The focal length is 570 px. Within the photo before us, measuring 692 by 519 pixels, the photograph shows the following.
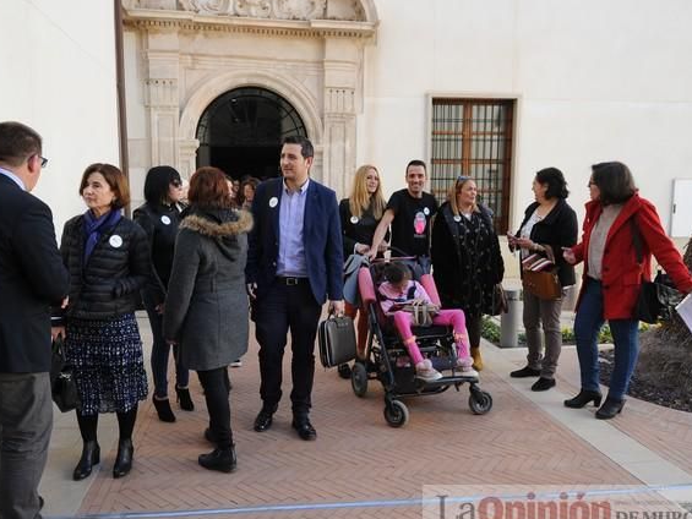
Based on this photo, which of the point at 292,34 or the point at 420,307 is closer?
the point at 420,307

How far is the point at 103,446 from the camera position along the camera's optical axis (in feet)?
12.5

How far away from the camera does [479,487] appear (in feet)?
11.1

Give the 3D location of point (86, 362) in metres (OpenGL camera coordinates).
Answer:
(-1.50, -0.60, -3.22)

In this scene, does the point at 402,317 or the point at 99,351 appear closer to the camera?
the point at 99,351

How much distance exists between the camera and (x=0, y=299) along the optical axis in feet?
7.57

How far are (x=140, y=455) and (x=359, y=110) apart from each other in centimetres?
832

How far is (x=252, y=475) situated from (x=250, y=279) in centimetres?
129

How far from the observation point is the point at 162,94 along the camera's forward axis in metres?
9.88

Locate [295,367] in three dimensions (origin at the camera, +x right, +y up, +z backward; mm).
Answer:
(-352, -757, -3990)

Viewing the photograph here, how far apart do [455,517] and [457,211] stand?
2800mm

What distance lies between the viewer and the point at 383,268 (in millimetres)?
4626

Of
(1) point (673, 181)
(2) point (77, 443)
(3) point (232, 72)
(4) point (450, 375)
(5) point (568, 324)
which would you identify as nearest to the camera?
(2) point (77, 443)

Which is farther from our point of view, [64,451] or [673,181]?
[673,181]

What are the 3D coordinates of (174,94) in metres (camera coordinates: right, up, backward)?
(-3.00, 2.88, -9.92)

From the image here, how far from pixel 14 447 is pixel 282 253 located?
198cm

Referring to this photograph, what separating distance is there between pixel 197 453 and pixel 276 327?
97 cm

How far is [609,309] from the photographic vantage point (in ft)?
14.0

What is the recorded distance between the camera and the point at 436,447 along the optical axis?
12.8ft

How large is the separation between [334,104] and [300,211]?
23.4 ft

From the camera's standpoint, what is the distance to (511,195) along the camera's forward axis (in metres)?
11.7

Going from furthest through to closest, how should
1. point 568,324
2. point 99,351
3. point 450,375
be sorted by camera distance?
1. point 568,324
2. point 450,375
3. point 99,351

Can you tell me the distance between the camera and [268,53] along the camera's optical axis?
33.9 feet
